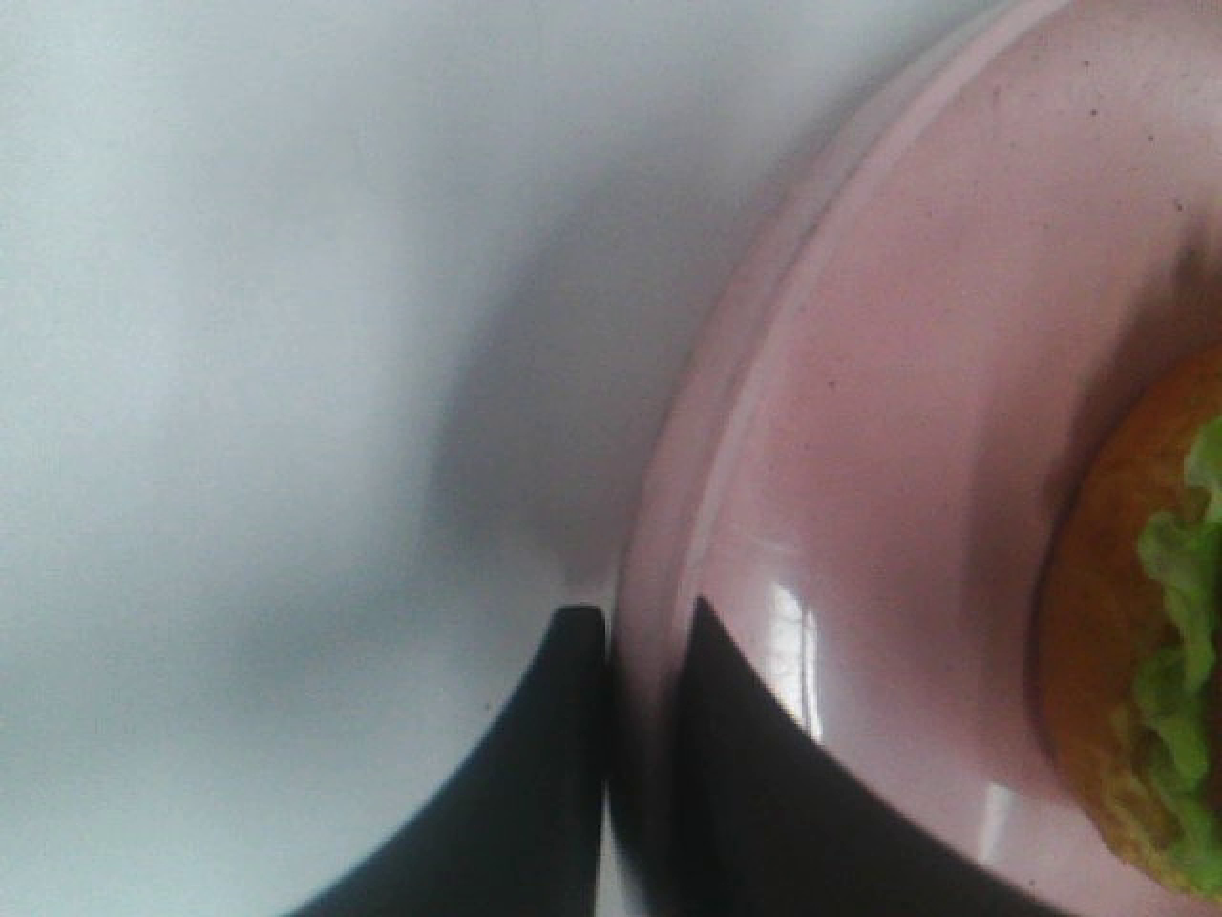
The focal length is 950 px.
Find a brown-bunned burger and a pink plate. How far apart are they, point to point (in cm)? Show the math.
Brown-bunned burger: pixel (1127, 625), depth ≈ 12.9 cm
Pink plate: pixel (923, 352), depth ≈ 12.7 cm
Offset in the image plane ≈ 4.6 cm
Depth offset = 12.9 − 12.7 = 0.2 cm
Total distance = √(offset in the image plane² + depth offset²) = √(4.6² + 0.2²) = 4.6 cm
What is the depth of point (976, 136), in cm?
12.3
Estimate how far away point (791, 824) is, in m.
0.071
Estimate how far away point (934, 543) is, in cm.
13.2
